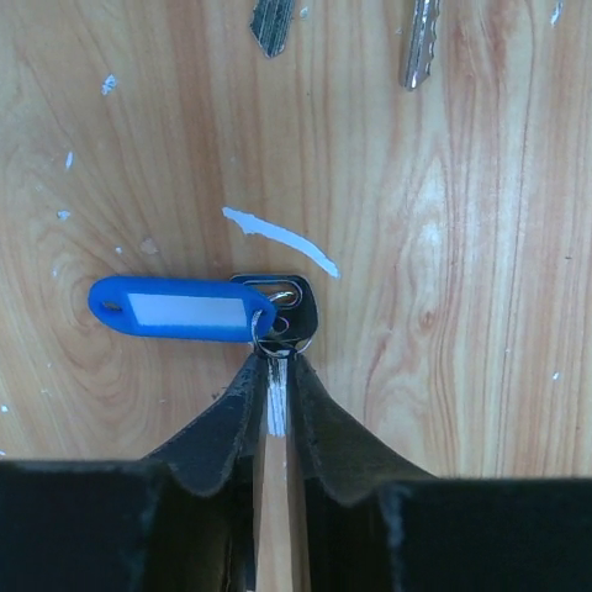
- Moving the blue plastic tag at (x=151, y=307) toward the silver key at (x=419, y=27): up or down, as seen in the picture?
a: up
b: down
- a: up
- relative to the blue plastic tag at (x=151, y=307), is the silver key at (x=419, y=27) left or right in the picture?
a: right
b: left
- a: right
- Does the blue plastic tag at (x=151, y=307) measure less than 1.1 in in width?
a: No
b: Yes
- b: Yes
